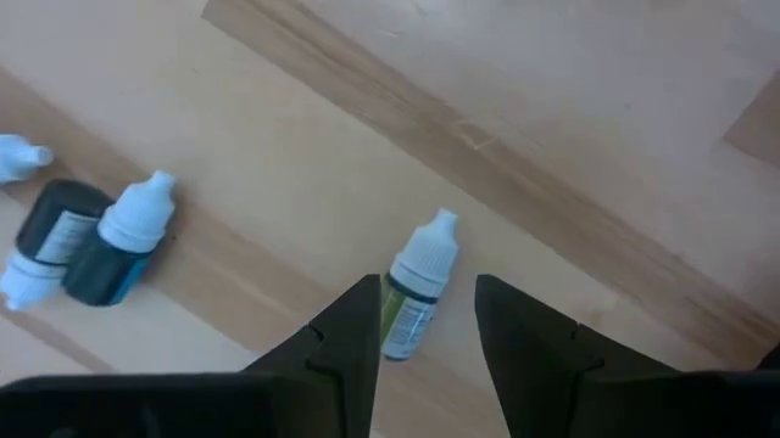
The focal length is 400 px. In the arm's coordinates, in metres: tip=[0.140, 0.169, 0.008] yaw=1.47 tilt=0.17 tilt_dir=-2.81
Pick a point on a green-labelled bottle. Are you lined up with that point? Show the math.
Green-labelled bottle: at (414, 292)
Where the gripper would land: (428, 275)
Offset right in the picture ≈ -0.003 m
Offset up in the picture ≈ -0.005 m
Picture right, in the arm's axes = (cos(yaw), sin(yaw)) = (cos(1.47), sin(1.47)) = (0.101, 0.995)
Picture up, in the arm's axes = (-sin(yaw), cos(yaw)) = (-0.995, 0.101)
Move = offset right × picture right + offset up × picture up = -0.003 × (0.101, 0.995) + (-0.005) × (-0.995, 0.101) = (0.005, -0.003) m
Goal = tip + move = (0.140, 0.169) + (0.005, -0.003) = (0.145, 0.166) m
Distance to move = √(0.005² + (-0.003)²) = 0.006 m
Lined up (within 0.02 m)? 0.006 < 0.02, so yes
